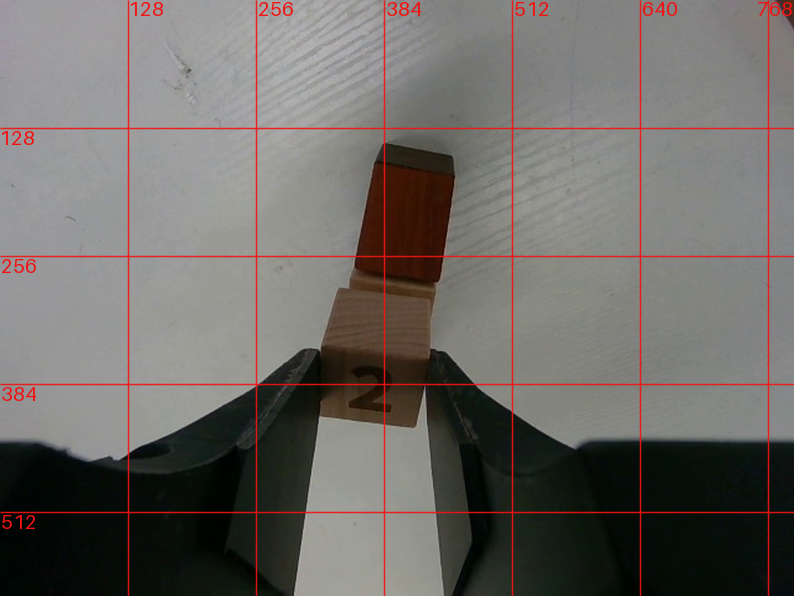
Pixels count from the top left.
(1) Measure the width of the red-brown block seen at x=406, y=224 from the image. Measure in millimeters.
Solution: 29 mm
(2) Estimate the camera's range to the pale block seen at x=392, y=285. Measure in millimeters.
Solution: 164 mm
